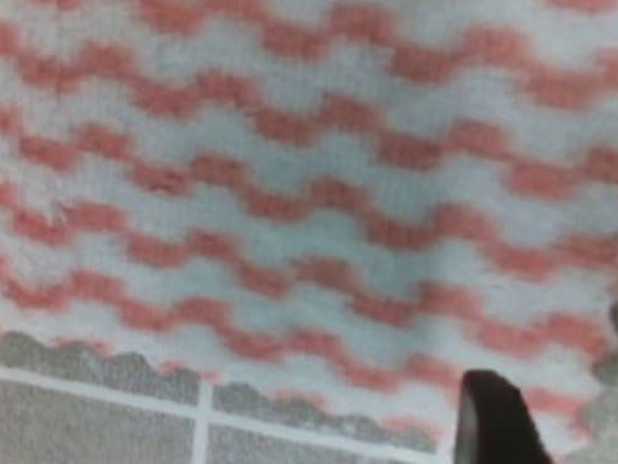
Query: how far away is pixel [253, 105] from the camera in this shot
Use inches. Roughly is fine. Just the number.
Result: 5
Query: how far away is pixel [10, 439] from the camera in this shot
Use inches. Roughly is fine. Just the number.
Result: 6
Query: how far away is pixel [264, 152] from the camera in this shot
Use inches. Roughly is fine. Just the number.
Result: 5
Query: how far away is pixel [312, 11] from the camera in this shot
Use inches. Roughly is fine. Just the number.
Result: 5
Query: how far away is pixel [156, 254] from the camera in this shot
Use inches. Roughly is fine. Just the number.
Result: 6
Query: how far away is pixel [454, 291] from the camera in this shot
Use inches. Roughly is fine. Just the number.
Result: 5
